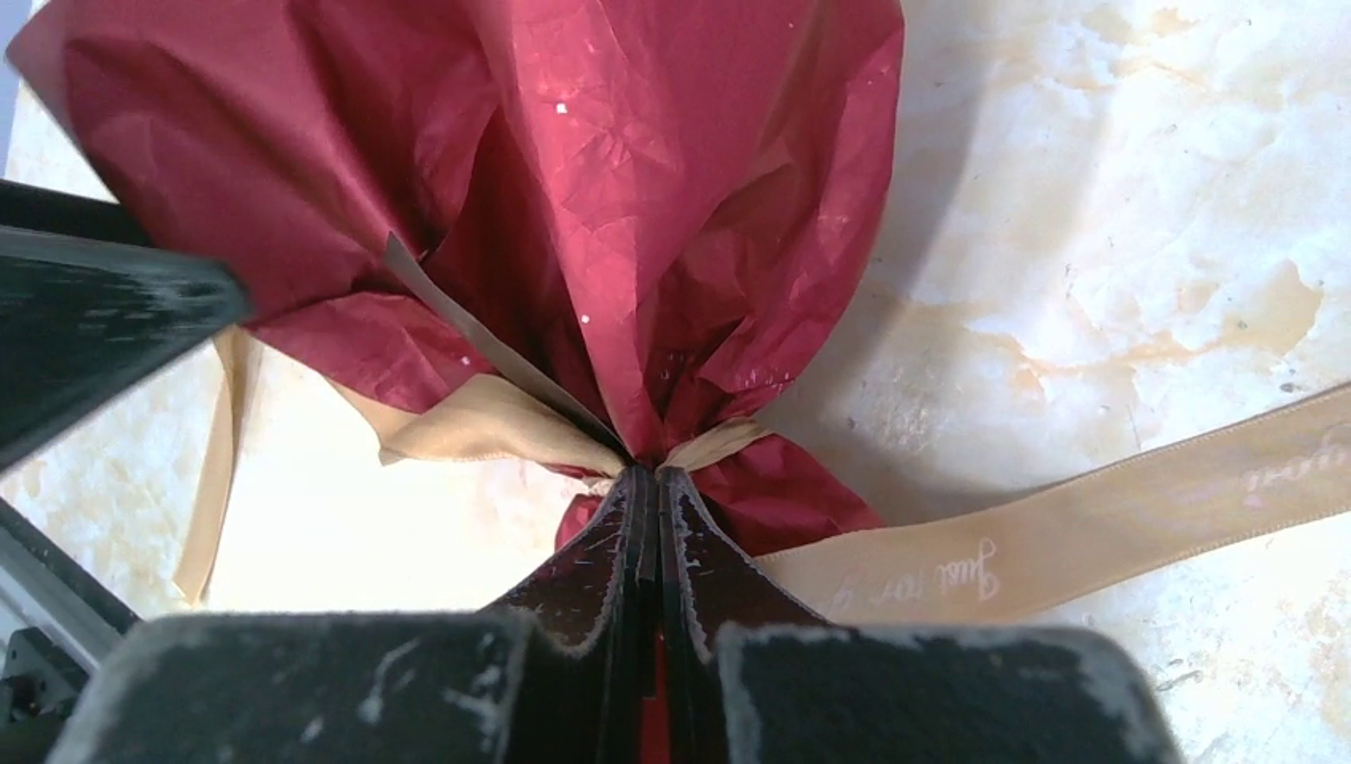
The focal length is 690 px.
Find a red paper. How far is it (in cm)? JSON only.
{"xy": [622, 155], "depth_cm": 11.7}
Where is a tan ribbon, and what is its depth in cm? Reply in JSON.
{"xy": [986, 565], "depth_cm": 17.9}
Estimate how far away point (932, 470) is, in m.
0.189
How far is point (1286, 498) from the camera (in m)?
0.154
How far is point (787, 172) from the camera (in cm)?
14.0
